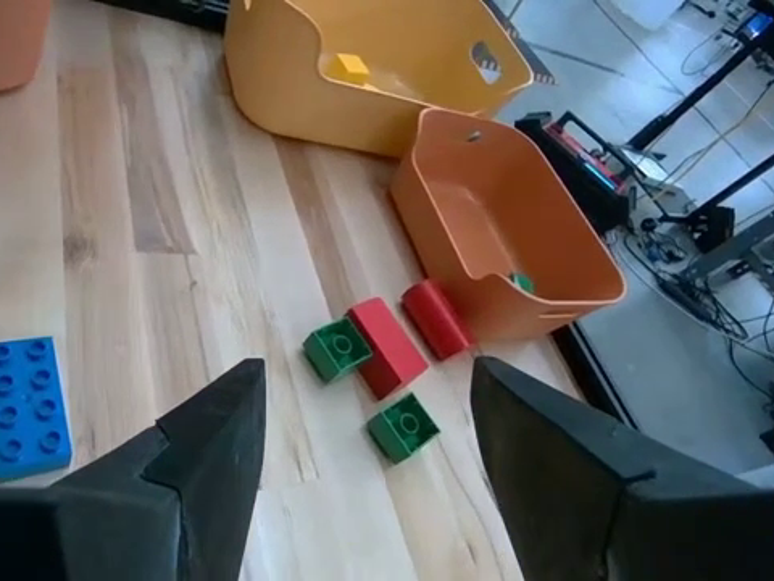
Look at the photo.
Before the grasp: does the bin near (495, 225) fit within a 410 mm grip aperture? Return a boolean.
true
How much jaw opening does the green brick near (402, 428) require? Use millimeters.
approx. 37 mm
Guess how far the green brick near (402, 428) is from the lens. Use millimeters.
approx. 323 mm
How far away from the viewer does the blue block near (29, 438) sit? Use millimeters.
approx. 237 mm
